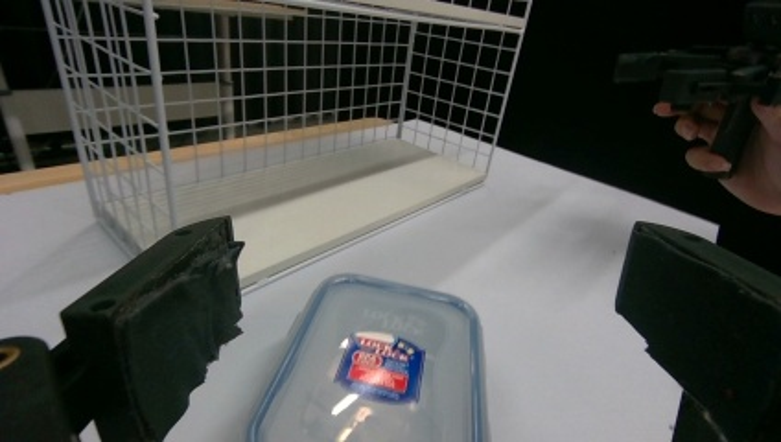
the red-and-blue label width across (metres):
0.037
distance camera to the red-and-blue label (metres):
0.181
